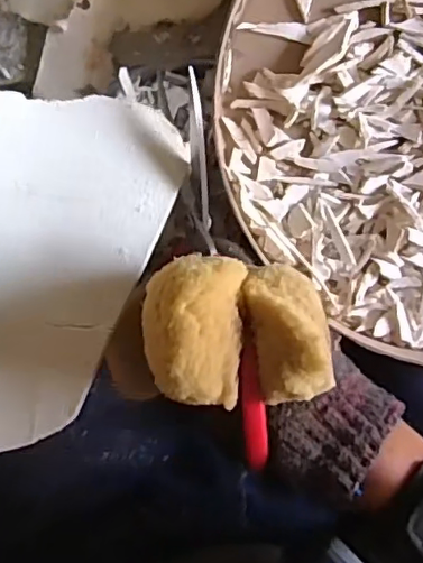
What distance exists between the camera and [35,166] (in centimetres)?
29.8

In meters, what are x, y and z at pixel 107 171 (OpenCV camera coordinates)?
(-0.049, -0.054, 0.304)

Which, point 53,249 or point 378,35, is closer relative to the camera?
point 53,249

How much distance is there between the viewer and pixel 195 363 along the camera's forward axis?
0.26m

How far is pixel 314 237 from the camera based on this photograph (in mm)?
400

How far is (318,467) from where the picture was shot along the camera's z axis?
0.29 metres

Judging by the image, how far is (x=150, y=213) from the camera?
309 mm

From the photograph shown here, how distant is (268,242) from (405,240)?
0.09 metres

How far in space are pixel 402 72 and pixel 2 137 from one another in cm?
23.7

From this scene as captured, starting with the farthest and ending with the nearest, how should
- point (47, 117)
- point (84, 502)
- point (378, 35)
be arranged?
point (84, 502) → point (378, 35) → point (47, 117)

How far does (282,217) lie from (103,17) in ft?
0.55

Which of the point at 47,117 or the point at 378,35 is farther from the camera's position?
the point at 378,35

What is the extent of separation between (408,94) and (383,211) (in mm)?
75

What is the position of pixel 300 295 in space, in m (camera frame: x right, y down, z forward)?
(0.039, 0.004, 0.278)

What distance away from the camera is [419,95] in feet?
1.26

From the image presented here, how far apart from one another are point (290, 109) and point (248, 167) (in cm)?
4.5

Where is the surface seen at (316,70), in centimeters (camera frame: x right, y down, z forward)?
(6.4, -12.9, 37.0)

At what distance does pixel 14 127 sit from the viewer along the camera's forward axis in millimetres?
293

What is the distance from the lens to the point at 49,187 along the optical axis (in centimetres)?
30.1

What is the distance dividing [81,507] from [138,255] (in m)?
0.19

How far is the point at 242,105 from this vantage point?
386 millimetres

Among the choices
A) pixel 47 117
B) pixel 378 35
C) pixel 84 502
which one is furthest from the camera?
pixel 84 502
